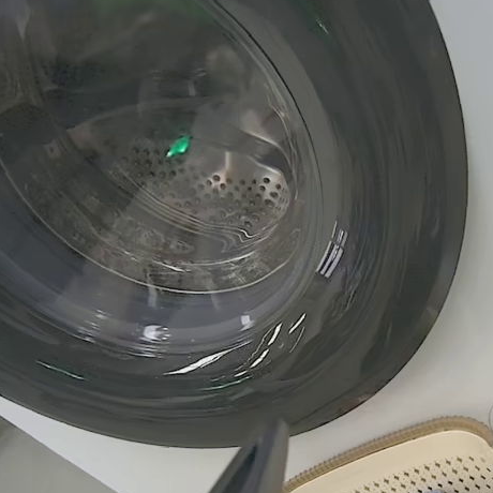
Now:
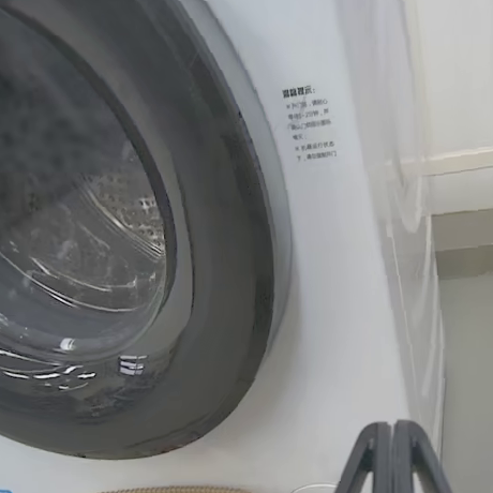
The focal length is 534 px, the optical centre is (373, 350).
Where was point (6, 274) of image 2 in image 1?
[132, 290]
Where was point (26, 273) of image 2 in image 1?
[147, 283]
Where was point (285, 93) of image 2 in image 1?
out of view
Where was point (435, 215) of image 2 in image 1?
hidden
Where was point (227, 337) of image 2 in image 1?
[405, 246]
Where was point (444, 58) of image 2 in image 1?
out of view
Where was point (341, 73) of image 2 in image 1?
out of view
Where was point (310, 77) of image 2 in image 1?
out of view
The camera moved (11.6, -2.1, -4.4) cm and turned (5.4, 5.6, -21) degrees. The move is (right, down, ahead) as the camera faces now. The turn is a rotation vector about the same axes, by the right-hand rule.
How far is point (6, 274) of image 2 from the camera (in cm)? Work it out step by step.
Match in image 1: (132, 290)
Lens distortion: small
With the camera's turn undone = (132, 290) rotated by (-5.4, -5.6, 21) degrees = (102, 243)
Disparity in x = 102 − 6 = 96 px
Pixels from centre = 102 − 373 = -271 px
Depth = (focal length × move right − pixels from centre × move ahead) / disparity = (534 × 11.6 − (-271) × (-4.4)) / 96 = (6194.4 − 1192.4) / 96 = 5002 / 96 = 52.1 cm
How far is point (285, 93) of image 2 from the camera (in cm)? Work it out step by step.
Match in image 1: out of view, so can't triangulate
Depth by eye ≈ 33.9 cm
